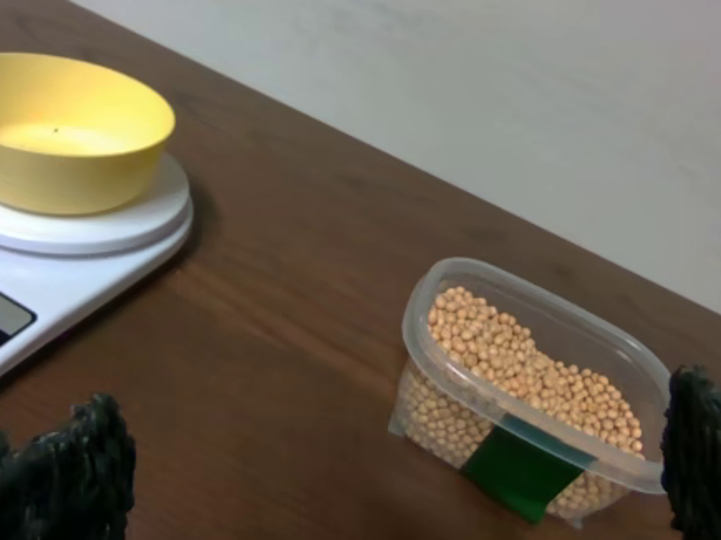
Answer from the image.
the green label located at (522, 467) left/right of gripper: right
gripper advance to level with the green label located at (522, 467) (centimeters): 12
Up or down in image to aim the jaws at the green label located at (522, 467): down
